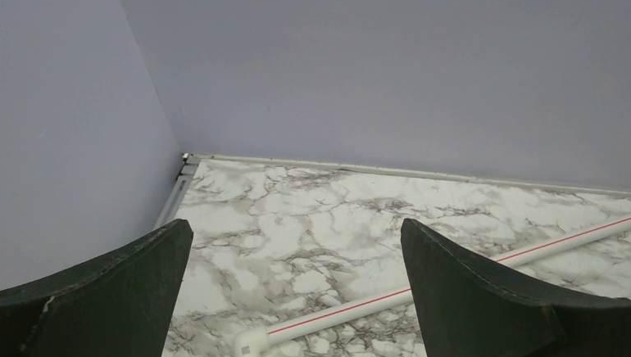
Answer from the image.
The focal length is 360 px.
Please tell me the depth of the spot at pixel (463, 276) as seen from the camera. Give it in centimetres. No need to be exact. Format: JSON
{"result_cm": 9}
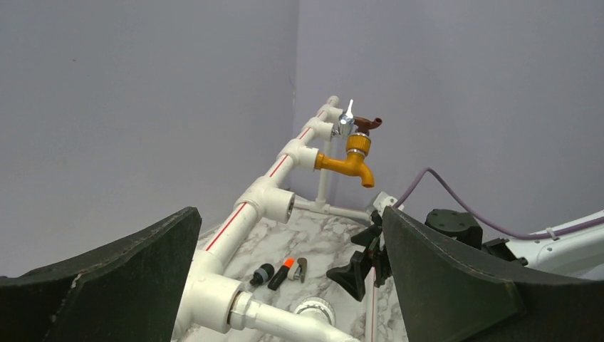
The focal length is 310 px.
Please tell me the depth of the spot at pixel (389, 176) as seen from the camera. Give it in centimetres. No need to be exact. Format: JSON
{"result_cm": 94}
